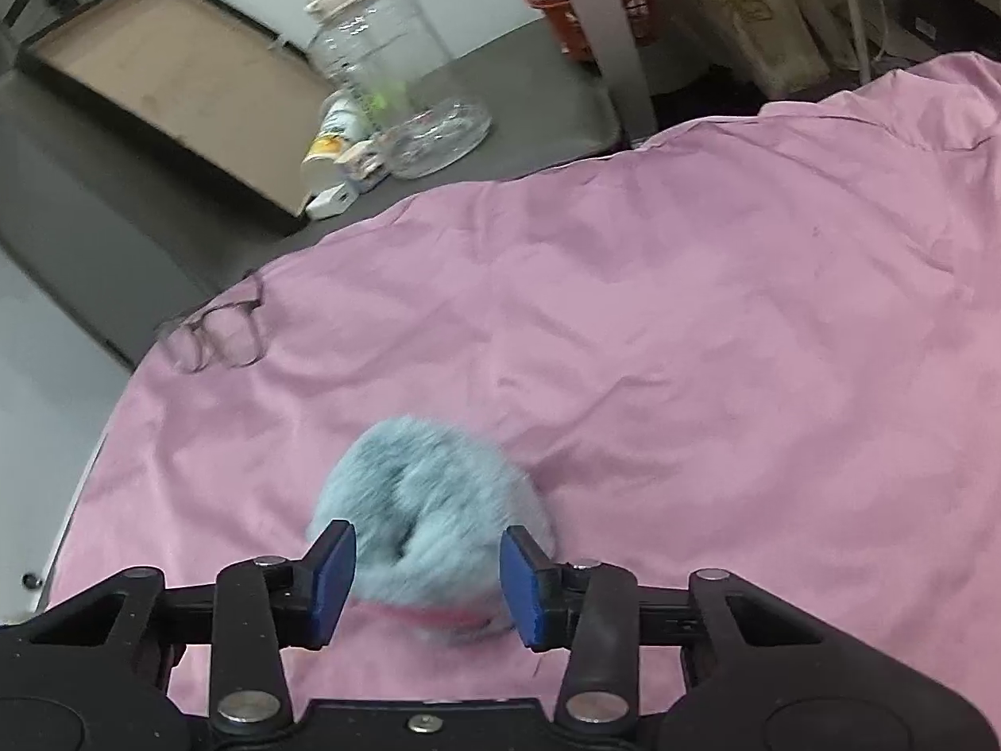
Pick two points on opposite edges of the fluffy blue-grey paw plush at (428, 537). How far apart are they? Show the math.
Real size ≈ 6.8 cm
Opposite edges: (394, 608), (476, 439)
Apparent size = sqrt((476 - 394)^2 + (608 - 439)^2) = 188 px
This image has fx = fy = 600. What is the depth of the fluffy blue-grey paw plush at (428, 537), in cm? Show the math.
Distance from the camera = focal length * real size / apparent size = 600 * 6.8 / 188 = 21.7 cm
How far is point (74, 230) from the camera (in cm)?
114.9
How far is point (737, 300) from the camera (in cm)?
24.0
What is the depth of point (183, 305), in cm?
130.2
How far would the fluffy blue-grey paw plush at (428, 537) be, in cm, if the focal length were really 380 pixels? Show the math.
Distance from the camera = focal length * real size / apparent size = 380 * 6.8 / 188 = 13.7 cm
